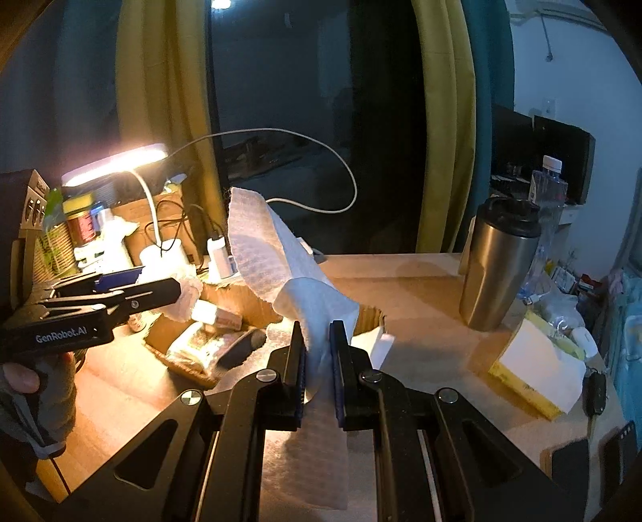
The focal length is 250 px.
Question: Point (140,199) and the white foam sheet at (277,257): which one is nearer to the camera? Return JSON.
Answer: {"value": "white foam sheet at (277,257)"}

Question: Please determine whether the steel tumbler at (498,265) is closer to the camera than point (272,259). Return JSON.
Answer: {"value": false}

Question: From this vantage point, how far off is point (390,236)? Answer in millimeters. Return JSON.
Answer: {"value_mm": 915}

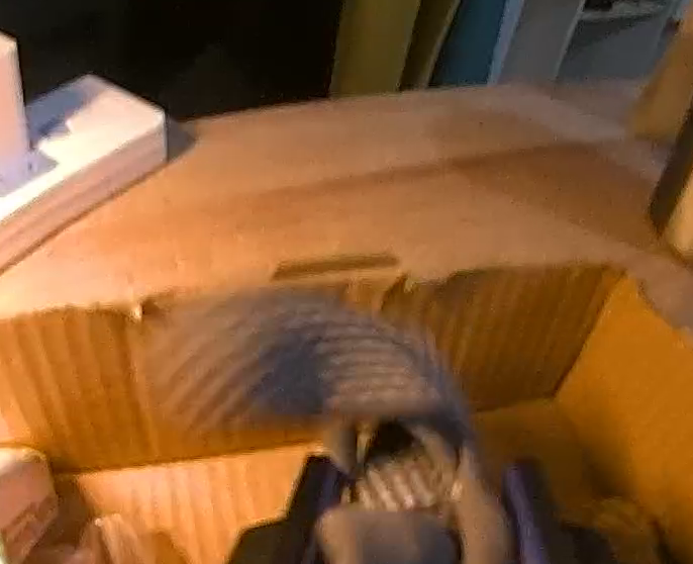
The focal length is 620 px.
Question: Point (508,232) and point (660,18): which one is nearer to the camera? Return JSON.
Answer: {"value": "point (508,232)"}

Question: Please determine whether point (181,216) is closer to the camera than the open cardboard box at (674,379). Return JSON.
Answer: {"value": false}

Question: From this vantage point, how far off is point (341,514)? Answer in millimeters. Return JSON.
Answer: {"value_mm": 93}

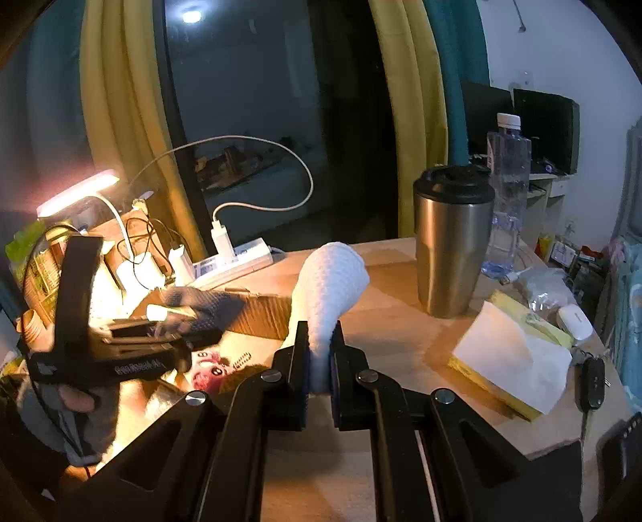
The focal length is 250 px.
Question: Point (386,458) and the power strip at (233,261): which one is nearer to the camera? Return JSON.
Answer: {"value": "point (386,458)"}

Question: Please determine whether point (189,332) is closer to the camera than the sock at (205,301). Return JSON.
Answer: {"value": true}

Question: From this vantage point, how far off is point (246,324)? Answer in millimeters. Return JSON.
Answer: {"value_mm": 295}

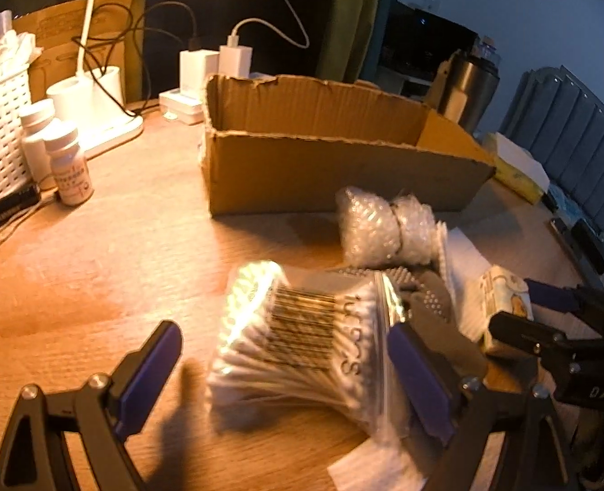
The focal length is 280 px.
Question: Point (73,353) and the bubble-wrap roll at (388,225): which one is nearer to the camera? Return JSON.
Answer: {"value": "point (73,353)"}

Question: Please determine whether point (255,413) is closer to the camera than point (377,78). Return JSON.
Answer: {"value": true}

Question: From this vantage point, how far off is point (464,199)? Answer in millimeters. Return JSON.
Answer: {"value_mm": 245}

